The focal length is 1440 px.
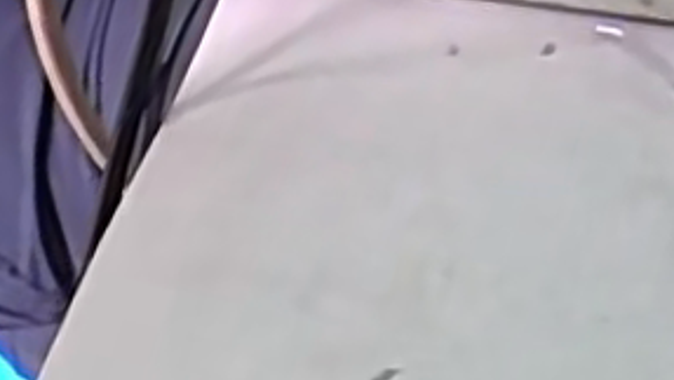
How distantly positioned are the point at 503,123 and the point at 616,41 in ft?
0.103

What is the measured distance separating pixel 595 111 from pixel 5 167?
1.101ft

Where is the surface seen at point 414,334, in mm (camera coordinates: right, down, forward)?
(11, 21, 209)

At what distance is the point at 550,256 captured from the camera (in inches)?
8.53

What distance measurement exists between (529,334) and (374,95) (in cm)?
6.6

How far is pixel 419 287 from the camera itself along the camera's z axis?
0.217m

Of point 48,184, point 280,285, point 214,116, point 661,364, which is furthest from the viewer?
point 48,184

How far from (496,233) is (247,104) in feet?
0.199

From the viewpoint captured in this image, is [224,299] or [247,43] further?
[247,43]

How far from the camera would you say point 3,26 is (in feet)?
1.698

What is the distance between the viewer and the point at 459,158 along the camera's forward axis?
0.783 ft

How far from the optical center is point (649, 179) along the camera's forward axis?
0.749 ft

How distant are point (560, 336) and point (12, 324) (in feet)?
1.317

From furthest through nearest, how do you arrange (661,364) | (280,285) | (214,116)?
(214,116) > (280,285) > (661,364)

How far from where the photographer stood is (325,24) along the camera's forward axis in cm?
27.9

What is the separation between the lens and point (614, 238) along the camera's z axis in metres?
0.219

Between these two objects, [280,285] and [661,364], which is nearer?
[661,364]

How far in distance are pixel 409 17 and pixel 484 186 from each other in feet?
0.182

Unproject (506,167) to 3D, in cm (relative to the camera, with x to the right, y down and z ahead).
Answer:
(2.8, -0.4, 23.4)

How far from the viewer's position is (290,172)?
0.243 m

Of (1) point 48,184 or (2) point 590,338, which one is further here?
(1) point 48,184

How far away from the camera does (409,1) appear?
0.281 m

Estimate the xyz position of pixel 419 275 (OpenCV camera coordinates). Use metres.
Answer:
(0.012, 0.013, 0.218)
